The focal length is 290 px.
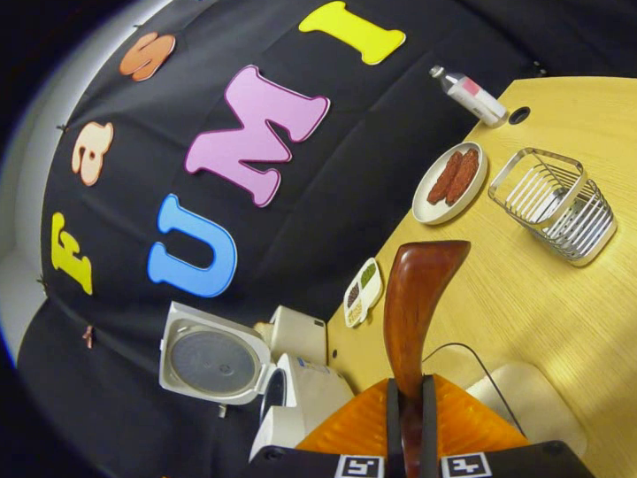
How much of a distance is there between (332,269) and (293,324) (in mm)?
230

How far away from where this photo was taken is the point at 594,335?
13.6cm

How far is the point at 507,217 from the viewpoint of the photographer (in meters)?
0.327

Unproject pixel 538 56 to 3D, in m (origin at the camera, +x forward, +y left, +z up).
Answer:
(0.494, -0.587, 0.679)

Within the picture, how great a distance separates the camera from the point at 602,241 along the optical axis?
0.514 ft

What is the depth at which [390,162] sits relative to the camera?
0.732m

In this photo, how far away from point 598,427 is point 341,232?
0.772m

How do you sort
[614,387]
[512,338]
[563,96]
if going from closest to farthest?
[614,387] < [512,338] < [563,96]

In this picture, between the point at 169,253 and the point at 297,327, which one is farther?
the point at 169,253

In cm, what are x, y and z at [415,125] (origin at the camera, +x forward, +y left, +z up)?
(68.5, -24.0, 35.7)

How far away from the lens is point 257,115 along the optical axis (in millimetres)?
711

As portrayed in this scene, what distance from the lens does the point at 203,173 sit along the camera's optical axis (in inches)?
30.88

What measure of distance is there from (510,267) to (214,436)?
54.38 inches

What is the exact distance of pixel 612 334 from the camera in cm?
11.9

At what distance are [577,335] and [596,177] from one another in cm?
20.7

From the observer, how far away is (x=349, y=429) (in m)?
0.083

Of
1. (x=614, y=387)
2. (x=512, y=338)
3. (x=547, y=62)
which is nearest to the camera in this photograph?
(x=614, y=387)

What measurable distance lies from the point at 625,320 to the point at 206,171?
0.933 meters

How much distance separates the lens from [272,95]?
2.250 ft

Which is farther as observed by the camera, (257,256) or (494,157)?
(257,256)

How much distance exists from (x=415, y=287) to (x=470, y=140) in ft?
1.967

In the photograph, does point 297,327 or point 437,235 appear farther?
point 297,327

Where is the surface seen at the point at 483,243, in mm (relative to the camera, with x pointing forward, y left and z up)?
(354, -232, -6)
